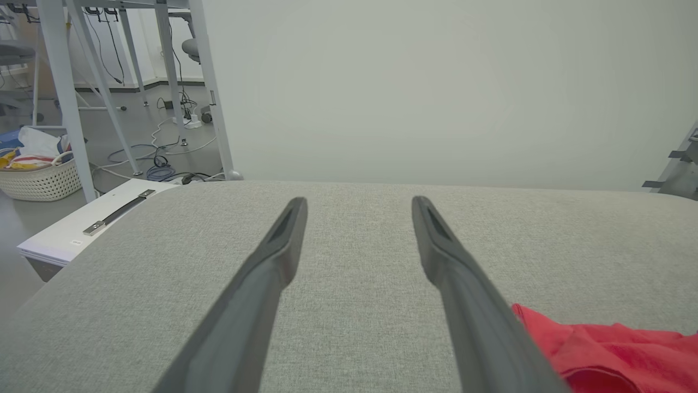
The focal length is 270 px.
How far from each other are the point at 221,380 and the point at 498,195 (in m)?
0.492

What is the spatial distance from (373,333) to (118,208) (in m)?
0.788

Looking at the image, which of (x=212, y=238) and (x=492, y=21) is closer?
(x=212, y=238)

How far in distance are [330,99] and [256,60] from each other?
0.590 ft

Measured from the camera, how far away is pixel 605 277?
11.30 inches

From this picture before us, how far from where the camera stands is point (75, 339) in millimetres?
219

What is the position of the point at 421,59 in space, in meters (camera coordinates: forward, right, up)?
(0.559, 0.158, 0.272)

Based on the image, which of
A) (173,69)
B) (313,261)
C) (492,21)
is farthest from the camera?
(173,69)

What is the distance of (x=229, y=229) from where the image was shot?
0.346 m

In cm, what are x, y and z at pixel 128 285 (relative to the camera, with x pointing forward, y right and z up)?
(26.9, -22.8, -10.3)

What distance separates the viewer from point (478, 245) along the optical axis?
1.070ft

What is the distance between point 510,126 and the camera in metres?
0.628

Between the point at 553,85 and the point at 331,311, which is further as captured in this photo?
the point at 553,85

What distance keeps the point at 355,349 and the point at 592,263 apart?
30.1 cm

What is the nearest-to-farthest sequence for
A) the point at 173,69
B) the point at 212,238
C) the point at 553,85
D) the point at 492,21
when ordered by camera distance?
1. the point at 212,238
2. the point at 492,21
3. the point at 553,85
4. the point at 173,69

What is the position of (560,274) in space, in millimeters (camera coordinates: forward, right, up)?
(289, 239, -98)

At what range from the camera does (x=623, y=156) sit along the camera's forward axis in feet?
2.153

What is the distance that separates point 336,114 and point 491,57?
0.355m

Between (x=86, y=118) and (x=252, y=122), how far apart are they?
213.9 centimetres

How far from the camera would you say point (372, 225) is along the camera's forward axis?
355mm

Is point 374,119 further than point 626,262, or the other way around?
point 374,119

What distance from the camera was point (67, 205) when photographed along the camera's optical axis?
3.033 ft

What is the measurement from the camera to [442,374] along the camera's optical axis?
8.03 inches
